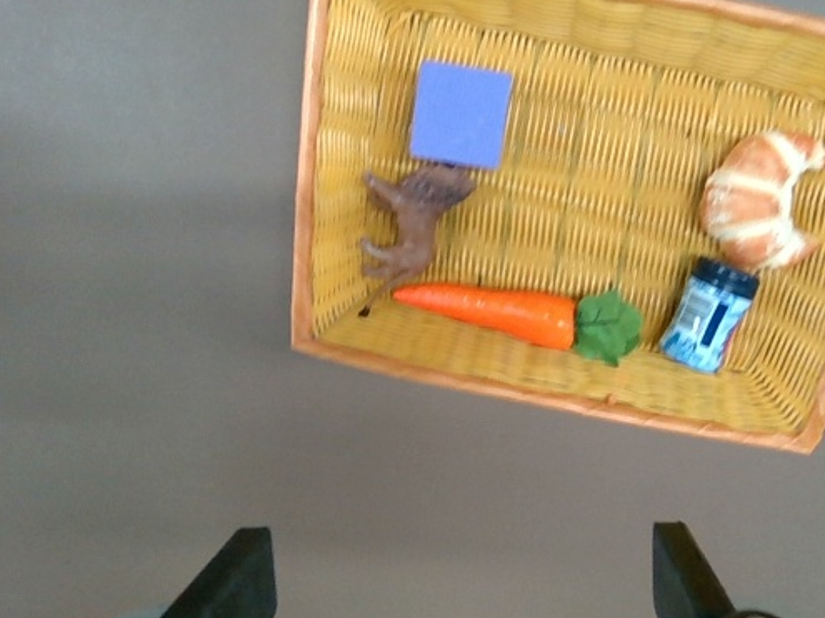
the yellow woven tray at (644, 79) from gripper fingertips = 38.5 centimeters
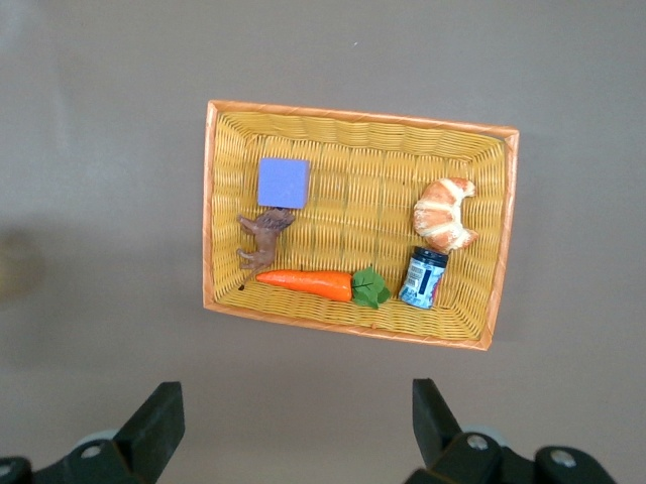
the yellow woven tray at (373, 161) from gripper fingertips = 42.7 centimeters
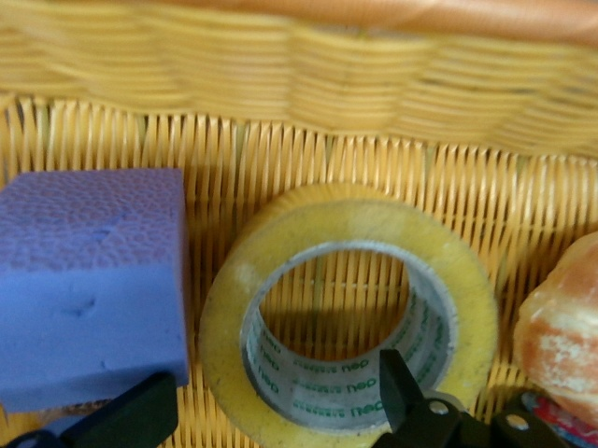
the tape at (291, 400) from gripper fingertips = 1.9 centimeters
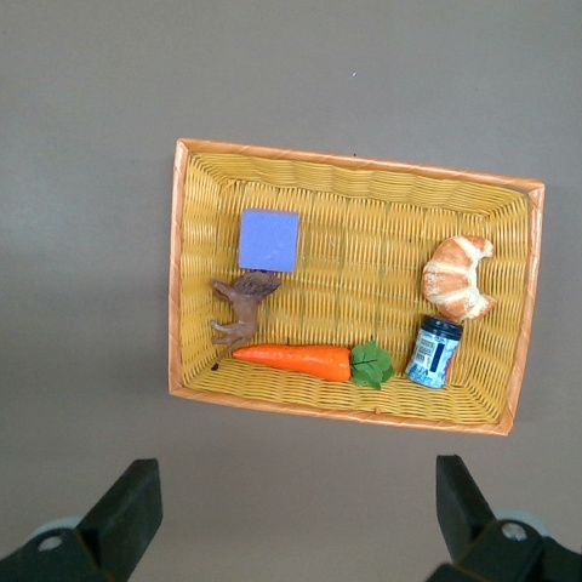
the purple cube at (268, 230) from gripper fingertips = 35.8 centimeters
